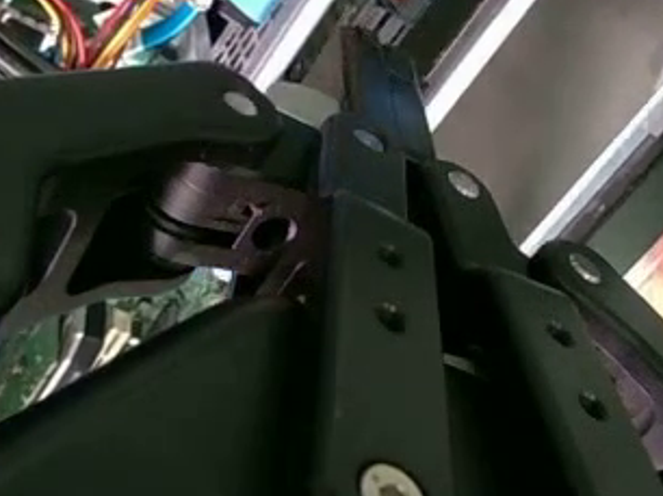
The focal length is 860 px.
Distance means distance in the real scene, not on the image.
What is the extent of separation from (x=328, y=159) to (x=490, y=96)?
195 mm

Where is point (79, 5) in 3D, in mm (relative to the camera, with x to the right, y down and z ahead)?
(-98, -94, 319)

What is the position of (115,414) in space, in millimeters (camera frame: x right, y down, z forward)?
(-17, 13, 70)

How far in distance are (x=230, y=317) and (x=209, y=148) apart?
1.10 inches

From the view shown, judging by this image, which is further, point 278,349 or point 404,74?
point 404,74

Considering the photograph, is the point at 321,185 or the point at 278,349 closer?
the point at 278,349

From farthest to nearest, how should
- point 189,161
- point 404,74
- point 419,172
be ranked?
point 404,74
point 419,172
point 189,161

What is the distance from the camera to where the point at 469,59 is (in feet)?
0.66

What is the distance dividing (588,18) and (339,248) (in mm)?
203

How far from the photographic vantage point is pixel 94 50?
268 mm

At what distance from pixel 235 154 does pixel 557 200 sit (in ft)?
0.42

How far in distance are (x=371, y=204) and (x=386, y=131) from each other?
0.109 ft

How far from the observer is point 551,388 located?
8.7cm

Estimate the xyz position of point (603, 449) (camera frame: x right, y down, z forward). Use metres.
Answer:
(0.025, 0.018, 0.082)

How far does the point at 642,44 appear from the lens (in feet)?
0.78

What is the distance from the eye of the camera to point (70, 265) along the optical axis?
101mm

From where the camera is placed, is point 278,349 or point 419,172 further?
point 419,172

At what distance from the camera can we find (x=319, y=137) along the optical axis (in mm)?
124

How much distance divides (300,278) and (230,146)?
0.02 metres

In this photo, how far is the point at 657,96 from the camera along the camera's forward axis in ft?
0.67

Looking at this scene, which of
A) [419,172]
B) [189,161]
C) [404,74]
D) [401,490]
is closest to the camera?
[401,490]

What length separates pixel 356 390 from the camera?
7.5 cm

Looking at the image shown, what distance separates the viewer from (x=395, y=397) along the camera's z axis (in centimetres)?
7.6
